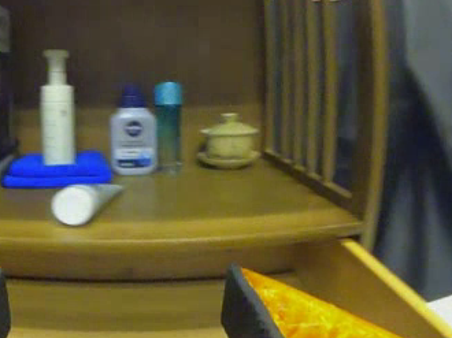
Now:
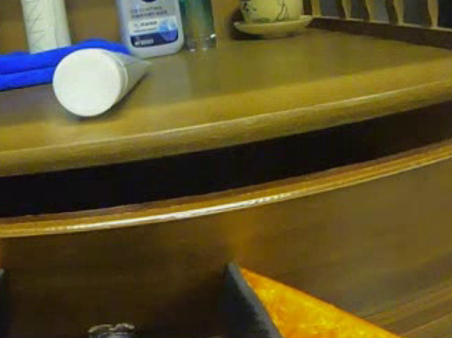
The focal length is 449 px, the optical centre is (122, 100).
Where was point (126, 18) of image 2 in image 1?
[115, 146]
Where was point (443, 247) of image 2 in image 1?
hidden
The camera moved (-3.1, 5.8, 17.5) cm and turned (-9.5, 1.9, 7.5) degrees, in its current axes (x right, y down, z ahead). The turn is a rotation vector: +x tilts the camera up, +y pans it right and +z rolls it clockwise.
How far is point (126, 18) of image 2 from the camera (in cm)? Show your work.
Match in image 1: (115, 146)
Lens distortion: too large to triangulate
Depth by eye ≈ 42.6 cm
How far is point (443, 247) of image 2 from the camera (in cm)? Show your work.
Match in image 1: hidden, so can't triangulate
Depth by eye ≈ 13.8 cm
